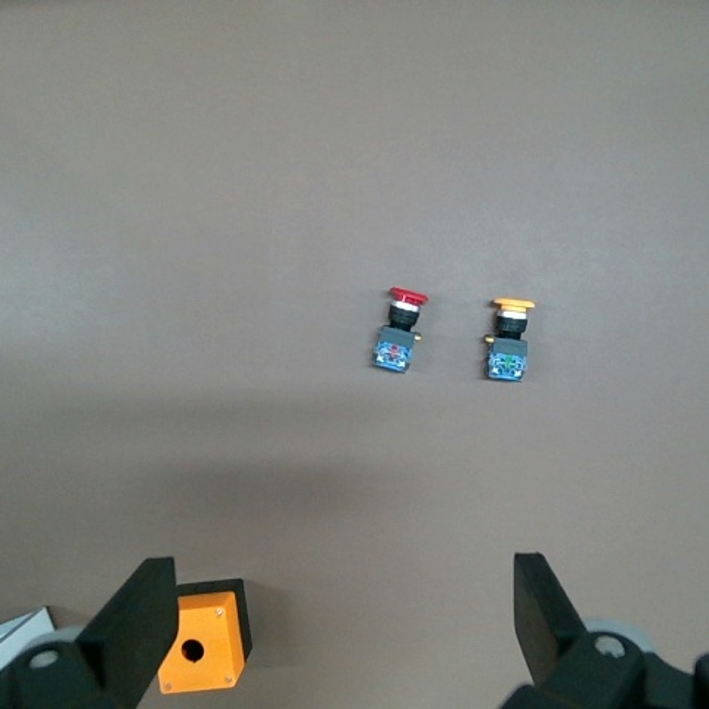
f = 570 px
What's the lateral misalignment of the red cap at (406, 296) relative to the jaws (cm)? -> right by 3.7
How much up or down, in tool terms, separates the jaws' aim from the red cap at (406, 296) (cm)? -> up by 7.3
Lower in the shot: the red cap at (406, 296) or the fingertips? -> the fingertips
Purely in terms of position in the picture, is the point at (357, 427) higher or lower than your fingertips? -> higher
